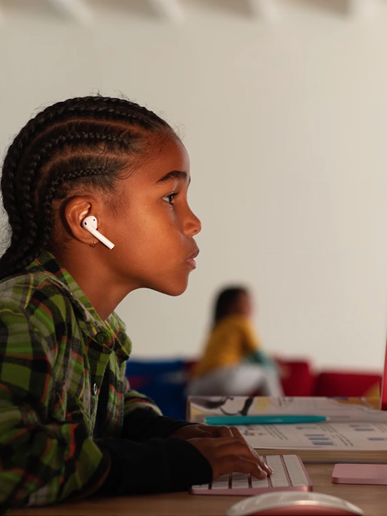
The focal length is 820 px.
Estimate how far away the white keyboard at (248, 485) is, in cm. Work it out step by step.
Opposite edges: (190, 489), (309, 479)
Actual size across the view ≈ 12.5 cm
Size in the image = √((309 - 190)² + (489 - 479)²) = 119 px
Distance = focal length · actual size / size in the image = 820 · 12.5 / 119 = 86.1 cm
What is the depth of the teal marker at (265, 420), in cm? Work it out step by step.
Opposite edges: (203, 420), (326, 420)
Actual size across the view ≈ 18.7 cm
Size in the image = 326 - 203 = 123 px
Distance = focal length · actual size / size in the image = 820 · 18.7 / 123 = 124.7 cm
